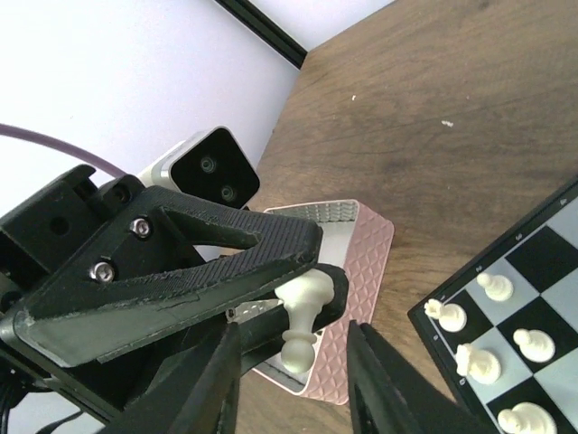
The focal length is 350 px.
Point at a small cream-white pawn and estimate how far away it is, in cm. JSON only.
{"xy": [498, 287], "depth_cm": 21.2}
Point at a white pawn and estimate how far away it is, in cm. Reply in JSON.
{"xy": [452, 316], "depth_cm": 22.6}
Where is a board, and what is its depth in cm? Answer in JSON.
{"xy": [535, 253], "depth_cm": 21.3}
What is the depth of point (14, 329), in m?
0.093
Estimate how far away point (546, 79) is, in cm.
27.3
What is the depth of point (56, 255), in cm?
11.1
